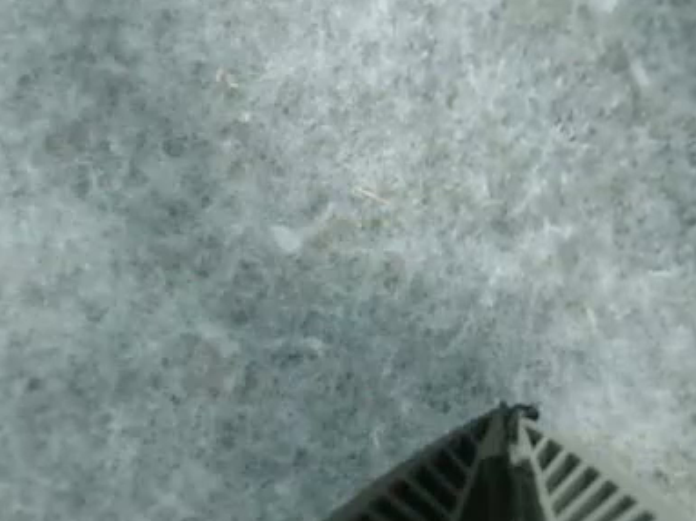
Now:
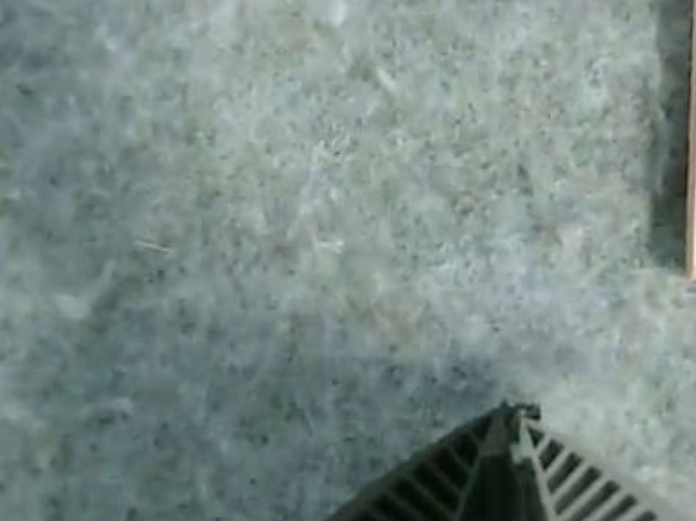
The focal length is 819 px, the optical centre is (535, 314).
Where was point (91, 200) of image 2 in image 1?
[319, 137]
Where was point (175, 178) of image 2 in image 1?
[406, 132]
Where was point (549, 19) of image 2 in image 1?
out of view
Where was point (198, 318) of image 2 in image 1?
[404, 275]
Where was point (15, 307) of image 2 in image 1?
[223, 228]
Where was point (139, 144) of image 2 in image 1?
[376, 91]
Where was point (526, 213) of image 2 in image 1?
out of view
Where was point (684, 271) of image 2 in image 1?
out of view
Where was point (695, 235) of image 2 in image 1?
out of view
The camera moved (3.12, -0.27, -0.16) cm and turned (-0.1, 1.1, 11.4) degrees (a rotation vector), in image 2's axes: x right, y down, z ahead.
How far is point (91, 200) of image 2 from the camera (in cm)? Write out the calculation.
In image 1: (319, 137)
Lens distortion: small
Corrected for the turn = (319, 137) rotated by (0.1, -1.1, -11.4) degrees = (271, 183)
Shift in x = 271 - 91 = 180 px
Pixels from centre = 271 - 535 = -264 px
Depth = (focal length · move right - pixels from centre · move ahead) / shift = (819 · 3.12 - (-264) · (-0.16)) / 180 = (2555.28 - 42.24) / 180 = 2513.04 / 180 = 14.0 cm
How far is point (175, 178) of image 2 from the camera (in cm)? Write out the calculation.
In image 1: (406, 132)
Lens distortion: small
Corrected for the turn = (406, 132) rotated by (0.1, -1.1, -11.4) degrees = (356, 161)
Shift in x = 356 - 175 = 181 px
Pixels from centre = 356 - 535 = -179 px
Depth = (focal length · move right - pixels from centre · move ahead) / shift = (819 · 3.12 - (-179) · (-0.16)) / 181 = (2555.28 - 28.64) / 181 = 2526.64 / 181 = 14.0 cm
